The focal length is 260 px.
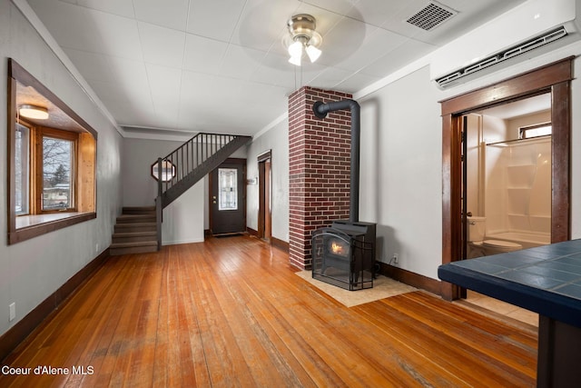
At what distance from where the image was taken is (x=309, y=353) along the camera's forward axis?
1.92 meters

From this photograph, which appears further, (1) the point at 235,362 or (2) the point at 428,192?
(2) the point at 428,192

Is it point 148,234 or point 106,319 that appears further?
point 148,234

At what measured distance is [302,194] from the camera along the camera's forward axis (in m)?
3.96

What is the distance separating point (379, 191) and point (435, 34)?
192 cm

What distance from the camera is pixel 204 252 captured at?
5.32 metres

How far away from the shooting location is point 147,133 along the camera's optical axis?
257 inches

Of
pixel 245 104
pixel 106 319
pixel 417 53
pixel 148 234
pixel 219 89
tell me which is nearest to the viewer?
pixel 106 319

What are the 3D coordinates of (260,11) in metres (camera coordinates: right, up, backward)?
(-0.26, 1.55, -2.21)

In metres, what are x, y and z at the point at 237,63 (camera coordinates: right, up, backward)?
(-0.64, 1.58, -3.13)

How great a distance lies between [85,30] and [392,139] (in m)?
3.55

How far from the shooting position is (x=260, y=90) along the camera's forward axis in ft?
13.1

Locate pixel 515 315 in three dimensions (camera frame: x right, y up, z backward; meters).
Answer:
(2.16, -1.17, -2.50)

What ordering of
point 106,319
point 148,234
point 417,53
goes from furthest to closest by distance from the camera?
point 148,234 → point 417,53 → point 106,319

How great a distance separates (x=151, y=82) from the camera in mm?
3658

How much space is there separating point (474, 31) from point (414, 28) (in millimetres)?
553

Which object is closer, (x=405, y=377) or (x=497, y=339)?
(x=405, y=377)

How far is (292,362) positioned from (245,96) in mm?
3761

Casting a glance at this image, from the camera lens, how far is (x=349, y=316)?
8.13 ft

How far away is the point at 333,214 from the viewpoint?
13.6ft

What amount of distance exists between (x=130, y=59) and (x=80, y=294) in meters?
2.82

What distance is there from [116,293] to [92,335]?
3.46 ft

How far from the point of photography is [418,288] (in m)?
3.15
